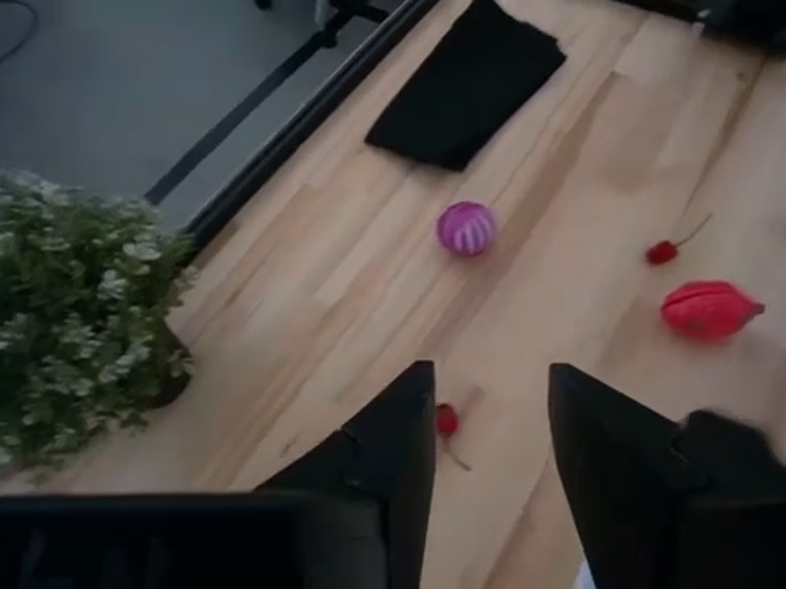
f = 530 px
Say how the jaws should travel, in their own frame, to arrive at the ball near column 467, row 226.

0.009 metres right, 0.043 metres down, 0.362 metres forward

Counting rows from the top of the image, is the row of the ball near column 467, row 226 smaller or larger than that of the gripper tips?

smaller

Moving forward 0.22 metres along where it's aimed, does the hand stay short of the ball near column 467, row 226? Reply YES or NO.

YES

